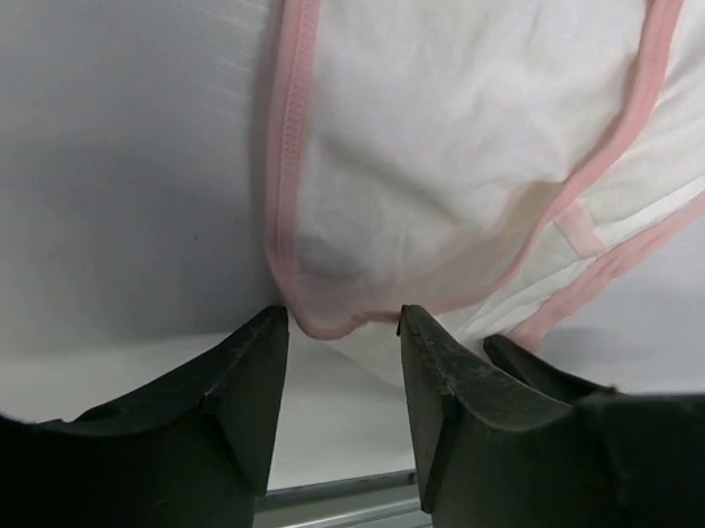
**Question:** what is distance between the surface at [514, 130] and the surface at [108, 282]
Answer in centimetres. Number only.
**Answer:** 11

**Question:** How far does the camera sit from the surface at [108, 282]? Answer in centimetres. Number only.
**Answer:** 12

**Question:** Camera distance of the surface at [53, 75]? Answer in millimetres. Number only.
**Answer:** 88

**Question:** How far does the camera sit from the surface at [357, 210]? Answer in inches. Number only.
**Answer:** 5

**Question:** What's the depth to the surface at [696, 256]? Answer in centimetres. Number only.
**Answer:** 24

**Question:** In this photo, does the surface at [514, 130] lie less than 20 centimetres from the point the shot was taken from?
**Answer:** yep

